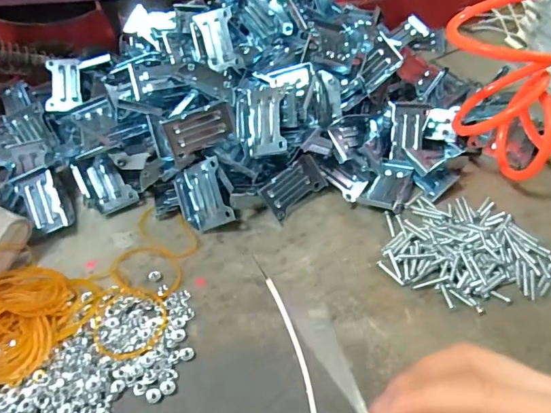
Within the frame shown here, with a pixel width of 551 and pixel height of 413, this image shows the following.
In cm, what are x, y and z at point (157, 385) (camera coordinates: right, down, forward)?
(-8.0, 12.1, 28.6)

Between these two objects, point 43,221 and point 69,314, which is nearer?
point 69,314

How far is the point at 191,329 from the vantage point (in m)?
0.313

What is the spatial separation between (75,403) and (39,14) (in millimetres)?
426

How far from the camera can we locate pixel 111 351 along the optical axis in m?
0.296

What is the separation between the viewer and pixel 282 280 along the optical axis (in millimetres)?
343

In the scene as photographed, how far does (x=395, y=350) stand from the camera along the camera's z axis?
304 mm

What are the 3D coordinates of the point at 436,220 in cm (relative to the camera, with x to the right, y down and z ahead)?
(14.2, 1.2, 37.3)

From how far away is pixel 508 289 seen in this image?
1.089 ft

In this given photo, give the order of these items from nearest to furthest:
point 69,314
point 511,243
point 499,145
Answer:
point 69,314
point 511,243
point 499,145

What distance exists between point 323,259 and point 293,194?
66mm

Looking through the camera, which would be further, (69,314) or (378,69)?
(378,69)

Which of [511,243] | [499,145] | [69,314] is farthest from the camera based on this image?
[499,145]

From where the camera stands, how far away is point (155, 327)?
1.025 ft

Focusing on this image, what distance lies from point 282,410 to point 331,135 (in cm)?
23.3

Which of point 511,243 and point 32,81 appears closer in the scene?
point 511,243

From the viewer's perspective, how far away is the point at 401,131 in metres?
0.418

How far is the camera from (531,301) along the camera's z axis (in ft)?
1.076

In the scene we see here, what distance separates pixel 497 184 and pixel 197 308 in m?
0.304

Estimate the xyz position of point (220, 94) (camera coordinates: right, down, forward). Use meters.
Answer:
(-0.050, -0.103, 0.386)

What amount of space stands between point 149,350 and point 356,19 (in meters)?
0.405

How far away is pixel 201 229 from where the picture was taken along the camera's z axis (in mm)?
371

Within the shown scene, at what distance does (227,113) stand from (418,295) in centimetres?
21.6
